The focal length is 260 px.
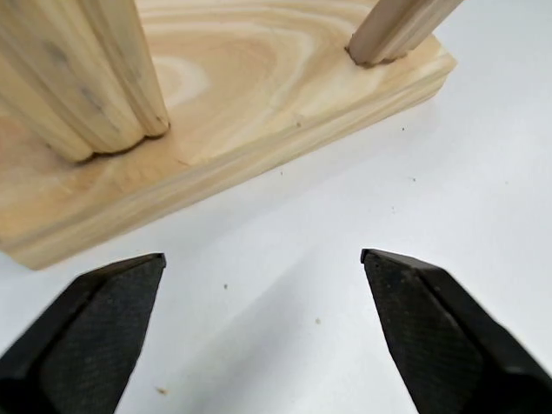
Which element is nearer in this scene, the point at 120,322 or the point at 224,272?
the point at 120,322

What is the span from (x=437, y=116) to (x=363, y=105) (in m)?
0.061

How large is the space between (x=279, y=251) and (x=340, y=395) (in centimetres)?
6.5

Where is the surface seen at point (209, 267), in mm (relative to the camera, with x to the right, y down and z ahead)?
(-31, 28, 117)

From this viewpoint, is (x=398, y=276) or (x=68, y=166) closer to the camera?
(x=398, y=276)

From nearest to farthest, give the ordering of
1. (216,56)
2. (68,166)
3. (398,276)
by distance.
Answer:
1. (398,276)
2. (68,166)
3. (216,56)

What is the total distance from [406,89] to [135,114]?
146 mm

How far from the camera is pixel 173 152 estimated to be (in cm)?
11.4

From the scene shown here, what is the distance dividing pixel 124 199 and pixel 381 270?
100 mm

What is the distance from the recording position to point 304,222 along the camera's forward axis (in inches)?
5.23

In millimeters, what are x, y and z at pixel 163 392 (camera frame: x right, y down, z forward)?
(-43, 71, 94)

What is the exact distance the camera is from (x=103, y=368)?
61mm

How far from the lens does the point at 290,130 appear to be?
132mm

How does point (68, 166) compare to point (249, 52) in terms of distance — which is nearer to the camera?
point (68, 166)

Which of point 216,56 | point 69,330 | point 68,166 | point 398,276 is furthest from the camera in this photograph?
point 216,56

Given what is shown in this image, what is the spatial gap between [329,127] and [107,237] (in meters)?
0.123

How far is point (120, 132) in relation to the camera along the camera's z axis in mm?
99

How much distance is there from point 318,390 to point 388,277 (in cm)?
5.9

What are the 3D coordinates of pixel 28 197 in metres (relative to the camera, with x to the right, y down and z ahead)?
(-0.092, -0.003, 0.097)

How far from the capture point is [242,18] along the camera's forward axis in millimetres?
157

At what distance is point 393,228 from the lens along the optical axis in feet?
0.461

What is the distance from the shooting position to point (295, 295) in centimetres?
11.7

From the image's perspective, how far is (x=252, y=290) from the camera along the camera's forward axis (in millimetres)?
115
